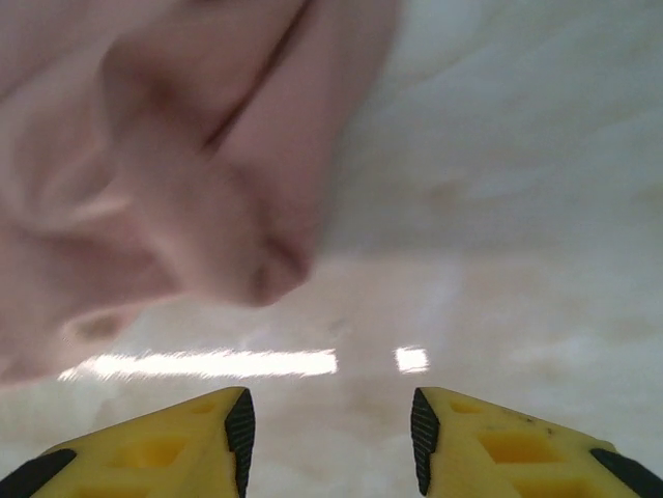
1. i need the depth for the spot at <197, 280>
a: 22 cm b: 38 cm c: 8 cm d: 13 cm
d
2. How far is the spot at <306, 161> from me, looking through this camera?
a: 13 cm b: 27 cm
a
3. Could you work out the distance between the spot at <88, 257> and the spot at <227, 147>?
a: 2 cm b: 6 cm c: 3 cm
b
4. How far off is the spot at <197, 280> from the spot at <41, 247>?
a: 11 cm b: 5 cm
b
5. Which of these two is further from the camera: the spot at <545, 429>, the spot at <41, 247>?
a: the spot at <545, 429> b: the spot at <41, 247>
b
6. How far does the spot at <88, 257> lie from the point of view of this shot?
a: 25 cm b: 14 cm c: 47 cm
b
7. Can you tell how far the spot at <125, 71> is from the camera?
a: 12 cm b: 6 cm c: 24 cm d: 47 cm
a
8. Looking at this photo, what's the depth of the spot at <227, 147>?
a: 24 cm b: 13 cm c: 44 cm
b
